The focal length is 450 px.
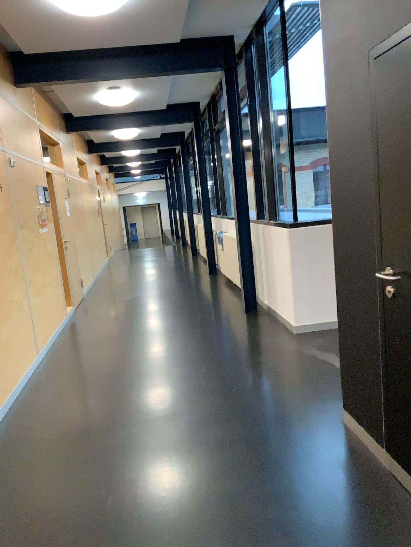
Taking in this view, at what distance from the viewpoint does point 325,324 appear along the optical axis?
14.8 feet

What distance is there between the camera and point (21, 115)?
4.61 meters

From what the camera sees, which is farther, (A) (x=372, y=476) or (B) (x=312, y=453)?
(B) (x=312, y=453)

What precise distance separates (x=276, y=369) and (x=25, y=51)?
385 cm

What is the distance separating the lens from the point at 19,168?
4.42 meters

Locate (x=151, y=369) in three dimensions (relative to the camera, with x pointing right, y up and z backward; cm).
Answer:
(-46, -90, -399)

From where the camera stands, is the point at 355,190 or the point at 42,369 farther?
the point at 42,369

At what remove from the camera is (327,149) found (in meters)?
2.48

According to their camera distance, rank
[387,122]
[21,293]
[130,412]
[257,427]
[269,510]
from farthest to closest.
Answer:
[21,293] → [130,412] → [257,427] → [269,510] → [387,122]

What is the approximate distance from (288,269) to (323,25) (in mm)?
2564

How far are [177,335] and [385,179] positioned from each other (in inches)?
131

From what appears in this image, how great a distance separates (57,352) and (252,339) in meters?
1.99

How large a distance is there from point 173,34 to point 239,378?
3.24 m

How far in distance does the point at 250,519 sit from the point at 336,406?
47.4 inches

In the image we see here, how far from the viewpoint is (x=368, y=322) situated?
226 centimetres

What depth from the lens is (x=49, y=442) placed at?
9.45ft

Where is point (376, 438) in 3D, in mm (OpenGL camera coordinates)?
(879, -872, -2316)

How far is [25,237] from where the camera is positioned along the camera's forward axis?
4422mm

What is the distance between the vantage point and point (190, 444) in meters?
2.69

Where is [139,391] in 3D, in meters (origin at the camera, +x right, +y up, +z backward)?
(-0.51, -0.97, -3.55)

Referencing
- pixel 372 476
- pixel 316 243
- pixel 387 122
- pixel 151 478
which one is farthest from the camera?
pixel 316 243

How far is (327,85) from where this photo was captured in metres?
2.33

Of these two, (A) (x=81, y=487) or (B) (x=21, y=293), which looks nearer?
(A) (x=81, y=487)
